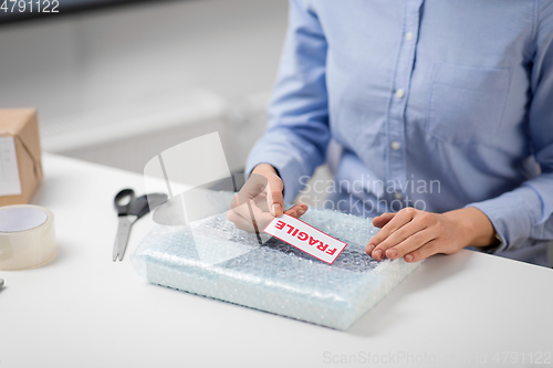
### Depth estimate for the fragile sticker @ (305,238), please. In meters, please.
1.099 m

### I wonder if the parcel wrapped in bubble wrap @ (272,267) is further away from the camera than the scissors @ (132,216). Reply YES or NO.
NO

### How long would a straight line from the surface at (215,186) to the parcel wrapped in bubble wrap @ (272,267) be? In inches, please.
8.2 in

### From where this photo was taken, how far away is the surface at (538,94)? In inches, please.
50.9 in

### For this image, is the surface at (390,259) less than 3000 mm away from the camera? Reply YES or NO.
YES

